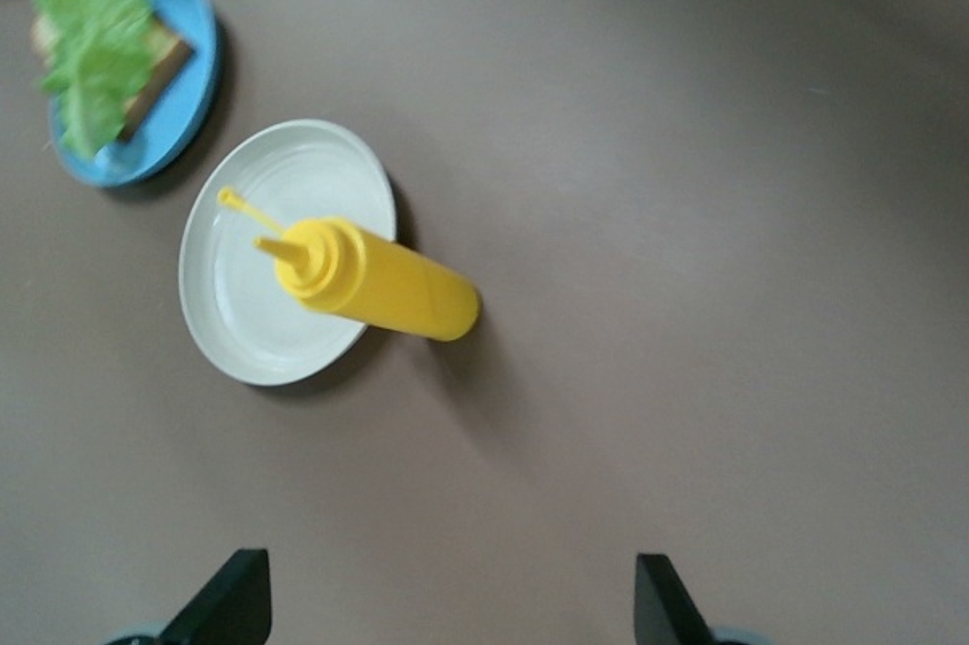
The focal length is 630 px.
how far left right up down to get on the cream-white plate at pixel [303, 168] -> Left by 14 cm / up by 15 cm
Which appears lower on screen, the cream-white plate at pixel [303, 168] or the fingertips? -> The fingertips
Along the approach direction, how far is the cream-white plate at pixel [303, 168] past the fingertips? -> 34 cm
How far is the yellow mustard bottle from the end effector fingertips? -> 16 cm
